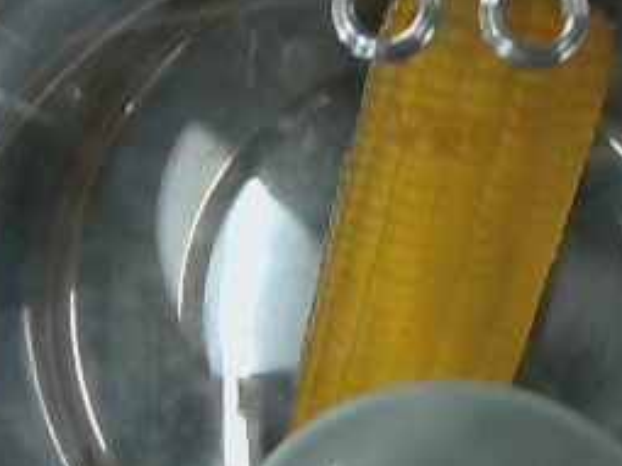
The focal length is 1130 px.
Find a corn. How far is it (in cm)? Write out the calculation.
Position in the image: (469, 152)
Edge pixels: (342, 183), (556, 250)
Size in the image = sqrt((556 - 342)**2 + (250 - 183)**2) = 224 px
True size ~ 4.7 cm
Distance from the camera = focal length * true size / size in the image = 1130 * 4.7 / 224 = 23.7 cm
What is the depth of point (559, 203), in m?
0.234
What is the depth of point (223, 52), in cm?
24.7
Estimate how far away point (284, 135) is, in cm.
27.9
